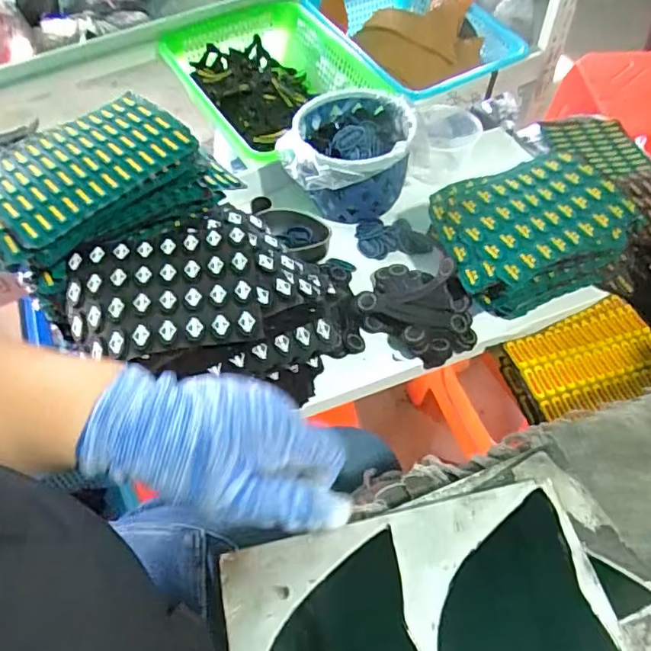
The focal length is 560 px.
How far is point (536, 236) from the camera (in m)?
0.67
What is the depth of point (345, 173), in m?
0.73
